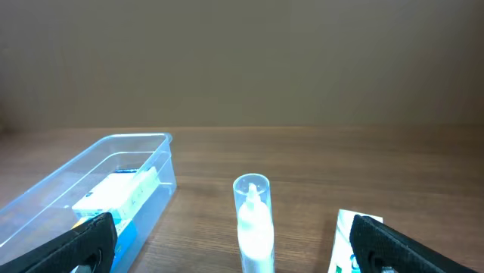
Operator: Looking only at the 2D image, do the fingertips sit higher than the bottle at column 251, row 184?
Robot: no
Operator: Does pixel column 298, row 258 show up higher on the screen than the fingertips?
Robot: no
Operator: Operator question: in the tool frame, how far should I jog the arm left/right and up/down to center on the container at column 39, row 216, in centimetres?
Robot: 25 centimetres left, 15 centimetres down
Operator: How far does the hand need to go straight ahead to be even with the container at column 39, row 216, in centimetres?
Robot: 16 centimetres
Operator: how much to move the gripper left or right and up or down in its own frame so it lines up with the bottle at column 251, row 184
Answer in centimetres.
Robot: 1 centimetre right, 4 centimetres down
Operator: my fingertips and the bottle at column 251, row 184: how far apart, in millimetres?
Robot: 100 millimetres
